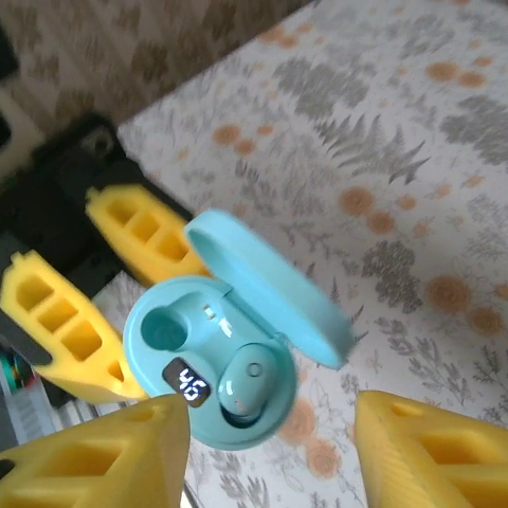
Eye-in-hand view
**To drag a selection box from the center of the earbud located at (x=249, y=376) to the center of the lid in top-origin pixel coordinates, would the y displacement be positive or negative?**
negative

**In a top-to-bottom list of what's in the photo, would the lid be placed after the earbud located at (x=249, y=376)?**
no

